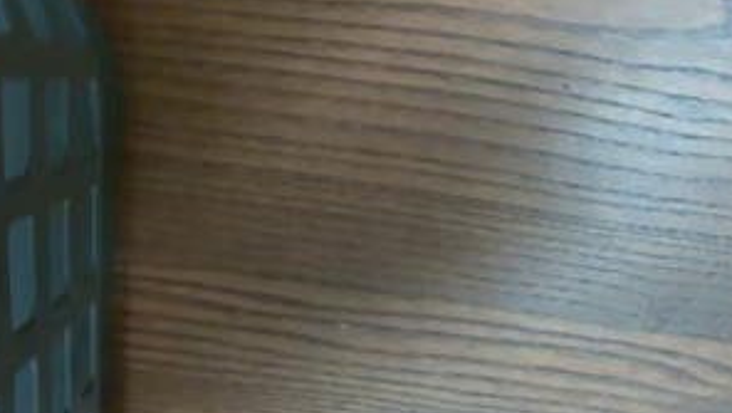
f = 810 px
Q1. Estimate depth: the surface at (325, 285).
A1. Approximately 30.0 cm.

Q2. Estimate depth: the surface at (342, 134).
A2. Approximately 29.0 cm.

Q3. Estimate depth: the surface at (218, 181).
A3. Approximately 30.0 cm.

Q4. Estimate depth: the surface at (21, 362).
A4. Approximately 22.5 cm.

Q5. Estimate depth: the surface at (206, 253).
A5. Approximately 30.5 cm.

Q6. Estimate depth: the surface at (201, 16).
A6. Approximately 29.0 cm.

